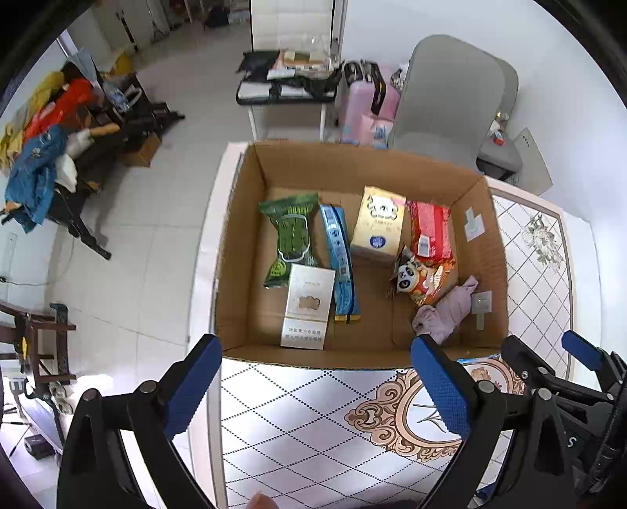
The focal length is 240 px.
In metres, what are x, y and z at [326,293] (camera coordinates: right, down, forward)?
(0.014, 0.033, 0.299)

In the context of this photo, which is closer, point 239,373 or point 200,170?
point 239,373

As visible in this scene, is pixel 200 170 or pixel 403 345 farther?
pixel 200 170

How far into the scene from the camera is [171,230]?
3.661ft

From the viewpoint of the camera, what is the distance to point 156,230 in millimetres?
1115

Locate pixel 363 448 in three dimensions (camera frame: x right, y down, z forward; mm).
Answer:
(74, 278, 285)

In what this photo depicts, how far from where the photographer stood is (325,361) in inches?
9.02

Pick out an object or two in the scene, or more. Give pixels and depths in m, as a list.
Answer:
- green pack [292,235]: 0.300 m
- tissue pack [378,221]: 0.310 m
- box [239,251]: 0.278 m

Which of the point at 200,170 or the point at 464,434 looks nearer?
the point at 464,434

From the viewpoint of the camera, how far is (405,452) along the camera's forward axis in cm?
28.2

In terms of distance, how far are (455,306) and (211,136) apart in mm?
1576

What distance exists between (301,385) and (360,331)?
11.3 centimetres

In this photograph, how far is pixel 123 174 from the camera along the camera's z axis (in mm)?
1204

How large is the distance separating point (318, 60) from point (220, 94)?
992mm

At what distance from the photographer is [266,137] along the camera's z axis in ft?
4.146

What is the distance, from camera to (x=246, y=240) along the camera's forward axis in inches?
11.71

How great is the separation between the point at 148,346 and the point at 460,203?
137.4 centimetres

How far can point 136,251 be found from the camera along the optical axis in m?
1.083
